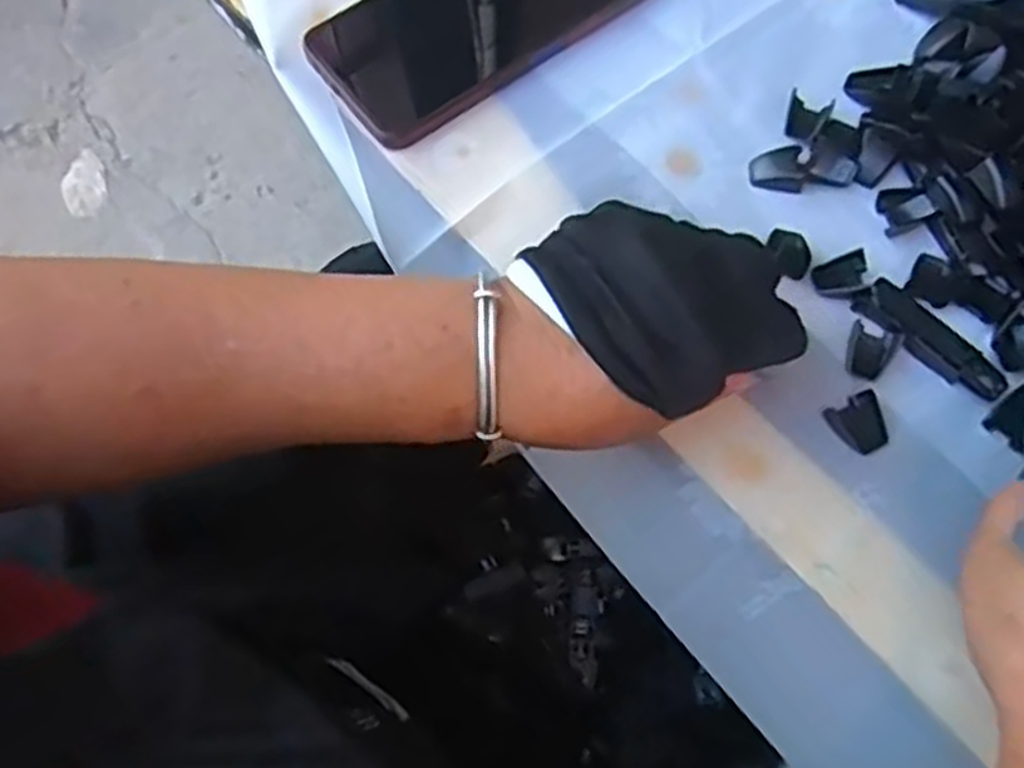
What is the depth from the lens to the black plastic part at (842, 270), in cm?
39.0
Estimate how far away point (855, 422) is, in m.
0.362
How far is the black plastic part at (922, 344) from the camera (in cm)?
37.9
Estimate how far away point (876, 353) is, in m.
0.376
